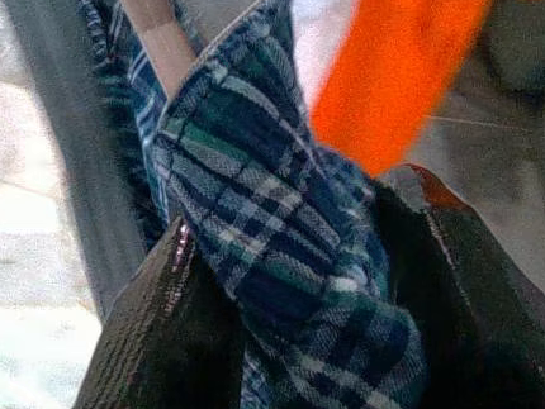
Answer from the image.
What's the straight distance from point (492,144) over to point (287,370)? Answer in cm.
106.2 cm

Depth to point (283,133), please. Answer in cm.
6.7 cm

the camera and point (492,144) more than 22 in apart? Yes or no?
yes

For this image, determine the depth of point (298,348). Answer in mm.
66 mm

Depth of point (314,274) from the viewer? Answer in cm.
6.6 cm

